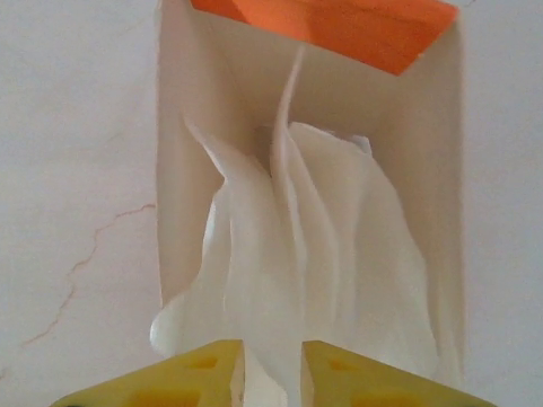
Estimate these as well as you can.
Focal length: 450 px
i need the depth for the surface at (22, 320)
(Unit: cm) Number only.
19.0
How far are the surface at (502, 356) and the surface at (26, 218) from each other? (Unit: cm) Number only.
22.6
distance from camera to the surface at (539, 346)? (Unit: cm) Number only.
20.8
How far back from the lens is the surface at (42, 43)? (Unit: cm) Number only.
20.0
